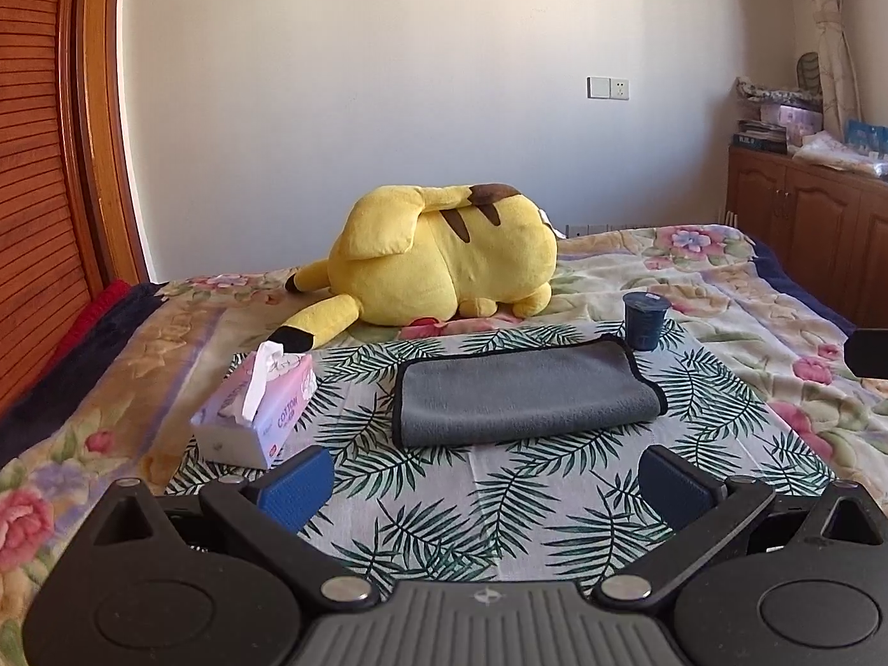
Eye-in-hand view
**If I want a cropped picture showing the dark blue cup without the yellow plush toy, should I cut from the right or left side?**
left

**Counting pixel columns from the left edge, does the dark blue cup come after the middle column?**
yes

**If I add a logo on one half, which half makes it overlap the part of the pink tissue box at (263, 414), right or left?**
left

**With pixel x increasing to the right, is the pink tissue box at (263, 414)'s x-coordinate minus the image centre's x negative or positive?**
negative

